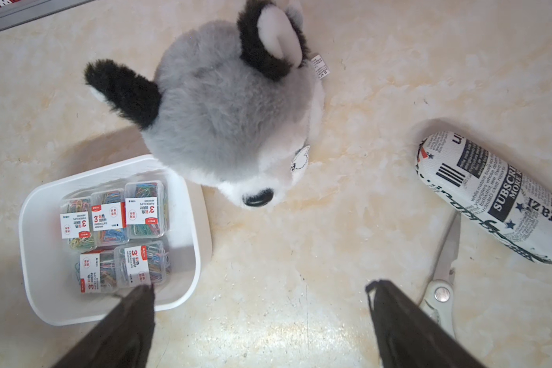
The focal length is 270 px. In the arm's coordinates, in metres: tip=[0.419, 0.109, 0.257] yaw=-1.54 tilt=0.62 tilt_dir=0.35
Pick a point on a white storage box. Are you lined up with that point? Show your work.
White storage box: pixel (59, 303)
Where the gripper would land if it went straight down: (305, 223)
Error right in the picture ≈ -0.318 m
Error up in the picture ≈ -0.103 m
Picture right, in the arm's axes = (cos(yaw), sin(yaw)) = (cos(-1.54), sin(-1.54)) = (0.031, -1.000)
Picture up, in the arm's axes = (-sin(yaw), cos(yaw)) = (1.000, 0.031)
Move = error right * picture right + error up * picture up = -0.318 * (0.031, -1.000) + (-0.103) * (1.000, 0.031) = (-0.113, 0.315) m
Target = tip + move = (0.419, 0.109) + (-0.113, 0.315) = (0.306, 0.424) m
Distance to move = sqrt((-0.113)^2 + 0.315^2) = 0.335 m
Lined up (within 0.02 m)? 0.335 >= 0.02, so no
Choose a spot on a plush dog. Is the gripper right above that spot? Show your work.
Plush dog: pixel (227, 111)
Where the gripper would land if it went straight down: (305, 223)
Error right in the picture ≈ -0.025 m
Error up in the picture ≈ 0.075 m
Picture right, in the arm's axes = (cos(yaw), sin(yaw)) = (cos(-1.54), sin(-1.54)) = (0.031, -1.000)
Picture up, in the arm's axes = (-sin(yaw), cos(yaw)) = (1.000, 0.031)
Move = error right * picture right + error up * picture up = -0.025 * (0.031, -1.000) + 0.075 * (1.000, 0.031) = (0.074, 0.027) m
Target = tip + move = (0.419, 0.109) + (0.074, 0.027) = (0.493, 0.136) m
Distance to move = sqrt(0.074^2 + 0.027^2) = 0.079 m
Lined up (within 0.02 m)? 0.079 >= 0.02, so no
